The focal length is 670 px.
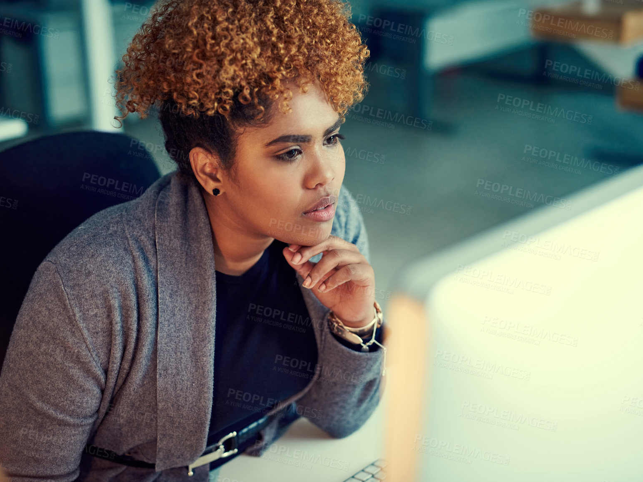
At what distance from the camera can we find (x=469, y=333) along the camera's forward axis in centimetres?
41

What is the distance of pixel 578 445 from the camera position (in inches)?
20.1

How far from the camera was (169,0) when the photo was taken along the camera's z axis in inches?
41.4

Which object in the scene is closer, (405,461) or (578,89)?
(405,461)

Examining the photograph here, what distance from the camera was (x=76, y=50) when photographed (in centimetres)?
413

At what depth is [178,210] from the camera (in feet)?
3.51

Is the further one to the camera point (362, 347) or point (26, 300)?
point (362, 347)

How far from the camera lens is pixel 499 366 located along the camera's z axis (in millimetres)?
437

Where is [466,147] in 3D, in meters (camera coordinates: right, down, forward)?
(0.94, -0.61, 4.35)

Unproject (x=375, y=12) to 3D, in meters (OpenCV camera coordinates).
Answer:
(0.43, -1.78, 5.24)

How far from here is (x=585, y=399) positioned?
496 millimetres

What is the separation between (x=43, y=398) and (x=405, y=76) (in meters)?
4.80

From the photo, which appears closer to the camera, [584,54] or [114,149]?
[114,149]

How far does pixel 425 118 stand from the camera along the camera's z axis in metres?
4.80

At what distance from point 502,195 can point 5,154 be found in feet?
9.76

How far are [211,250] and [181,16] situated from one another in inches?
14.0

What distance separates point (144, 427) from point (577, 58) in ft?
19.5

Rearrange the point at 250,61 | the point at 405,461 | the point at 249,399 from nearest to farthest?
the point at 405,461, the point at 250,61, the point at 249,399

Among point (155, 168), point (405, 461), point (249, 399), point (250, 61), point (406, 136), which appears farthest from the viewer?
point (406, 136)

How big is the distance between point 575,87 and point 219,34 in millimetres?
5085

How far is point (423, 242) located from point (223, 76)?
244cm

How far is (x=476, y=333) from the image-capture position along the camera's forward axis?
412 millimetres

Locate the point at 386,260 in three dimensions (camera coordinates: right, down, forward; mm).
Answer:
(299, 91, 3109)
